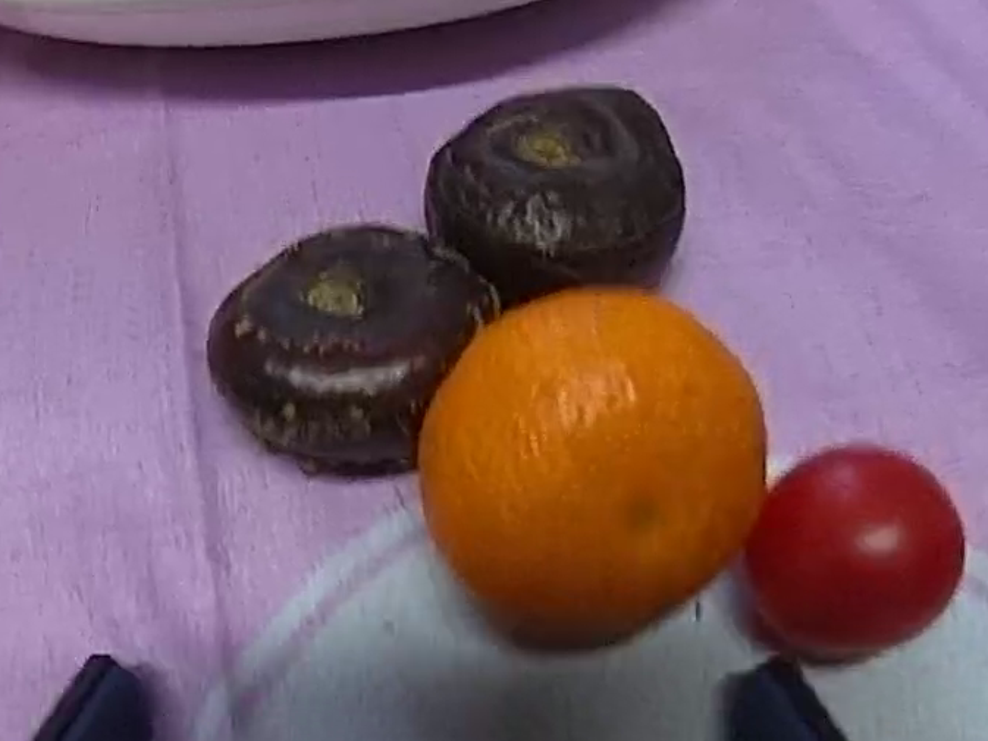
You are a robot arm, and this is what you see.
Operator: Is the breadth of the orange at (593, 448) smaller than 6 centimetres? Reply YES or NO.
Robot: YES
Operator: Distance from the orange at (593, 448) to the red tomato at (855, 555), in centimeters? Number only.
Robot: 4.0
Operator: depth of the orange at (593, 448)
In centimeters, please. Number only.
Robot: 9.7
